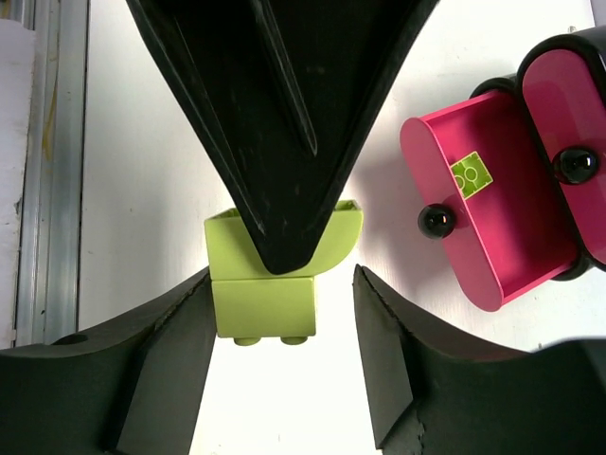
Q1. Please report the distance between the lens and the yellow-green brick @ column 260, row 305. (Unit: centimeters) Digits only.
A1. 11.8

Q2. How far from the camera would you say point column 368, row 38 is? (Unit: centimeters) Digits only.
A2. 8.3

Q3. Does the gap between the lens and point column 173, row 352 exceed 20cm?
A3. no

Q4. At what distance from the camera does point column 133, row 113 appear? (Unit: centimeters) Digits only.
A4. 32.7

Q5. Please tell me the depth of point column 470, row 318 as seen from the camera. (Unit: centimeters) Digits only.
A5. 40.9

